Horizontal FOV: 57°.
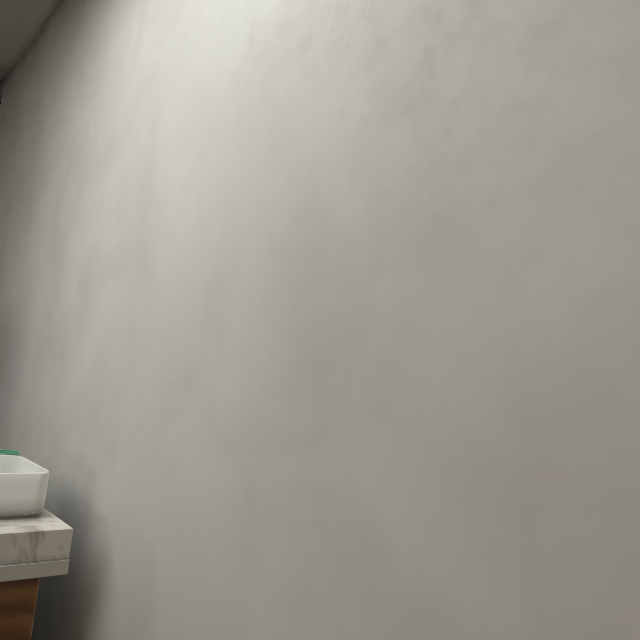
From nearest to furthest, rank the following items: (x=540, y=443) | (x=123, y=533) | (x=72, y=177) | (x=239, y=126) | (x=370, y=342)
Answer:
(x=540, y=443), (x=370, y=342), (x=239, y=126), (x=123, y=533), (x=72, y=177)

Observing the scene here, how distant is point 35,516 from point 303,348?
2.703 feet

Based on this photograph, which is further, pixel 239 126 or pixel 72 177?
pixel 72 177

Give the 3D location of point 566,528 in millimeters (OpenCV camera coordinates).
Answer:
(225, 191, 540)

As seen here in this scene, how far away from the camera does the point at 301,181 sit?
94.0 cm

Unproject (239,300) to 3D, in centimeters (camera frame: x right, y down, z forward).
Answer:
(-14.0, -3.4, 102.5)

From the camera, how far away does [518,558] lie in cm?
57.0

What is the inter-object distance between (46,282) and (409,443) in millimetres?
1623

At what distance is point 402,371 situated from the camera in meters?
0.719

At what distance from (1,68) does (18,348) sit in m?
1.736

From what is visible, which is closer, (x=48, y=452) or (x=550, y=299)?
(x=550, y=299)

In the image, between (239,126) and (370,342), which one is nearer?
(370,342)

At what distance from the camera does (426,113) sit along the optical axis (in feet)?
2.480

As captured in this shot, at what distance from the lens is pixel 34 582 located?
47.80 inches

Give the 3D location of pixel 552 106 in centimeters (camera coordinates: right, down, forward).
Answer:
(24.4, -22.4, 61.9)

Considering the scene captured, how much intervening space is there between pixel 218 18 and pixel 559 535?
1.193m

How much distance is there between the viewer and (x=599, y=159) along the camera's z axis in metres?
0.571

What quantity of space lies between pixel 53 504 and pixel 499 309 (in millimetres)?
1389

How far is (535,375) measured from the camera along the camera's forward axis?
1.925 ft

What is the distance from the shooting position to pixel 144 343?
1.292 metres

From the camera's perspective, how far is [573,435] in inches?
21.60

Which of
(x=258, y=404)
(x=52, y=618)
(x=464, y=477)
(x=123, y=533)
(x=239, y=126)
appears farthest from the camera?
(x=52, y=618)

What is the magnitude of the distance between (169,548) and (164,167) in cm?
82.1
